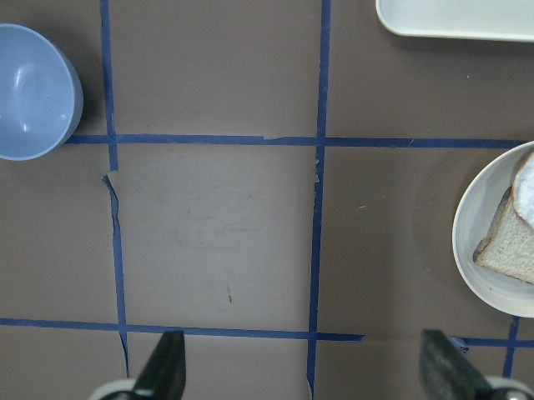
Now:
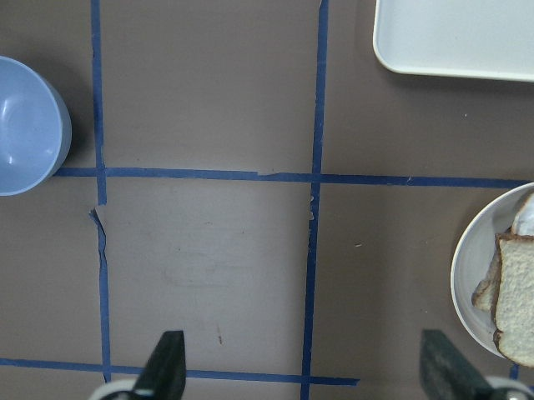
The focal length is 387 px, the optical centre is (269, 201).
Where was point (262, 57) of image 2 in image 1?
[267, 21]
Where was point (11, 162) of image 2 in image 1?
[25, 130]
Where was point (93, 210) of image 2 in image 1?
[105, 176]
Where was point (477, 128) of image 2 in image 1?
[479, 89]
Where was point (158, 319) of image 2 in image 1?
[170, 280]
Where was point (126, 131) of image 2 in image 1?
[135, 98]
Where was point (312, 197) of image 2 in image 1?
[317, 161]
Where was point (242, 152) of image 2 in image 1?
[248, 116]
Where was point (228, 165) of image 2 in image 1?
[235, 130]
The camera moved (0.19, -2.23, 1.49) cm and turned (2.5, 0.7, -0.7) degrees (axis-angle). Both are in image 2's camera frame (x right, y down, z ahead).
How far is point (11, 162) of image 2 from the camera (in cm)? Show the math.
In image 1: (25, 130)
Lens distortion: small
With the camera's turn undone = (25, 130) rotated by (-2.5, -0.7, 0.7) degrees = (21, 144)
Parallax in y = 144 - 162 = -18 px
Pixels from centre = 144 - 201 = -57 px
Depth = (focal length * move down - pixels from centre * move ahead) / parallax = (387 * (-2.23) - (-57) * 1.49) / (-18) = (-863.01 - (-84.93)) / (-18) = -778.08 / (-18) = 43.2 cm
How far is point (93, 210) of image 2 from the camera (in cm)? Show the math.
In image 1: (105, 176)
Lens distortion: small
With the camera's turn undone = (105, 176) rotated by (-2.5, -0.7, 0.7) degrees = (100, 191)
Parallax in y = 191 - 210 = -19 px
Pixels from centre = 191 - 201 = -10 px
Depth = (focal length * move down - pixels from centre * move ahead) / parallax = (387 * (-2.23) - (-10) * 1.49) / (-19) = (-863.01 - (-14.9)) / (-19) = -848.11 / (-19) = 44.6 cm
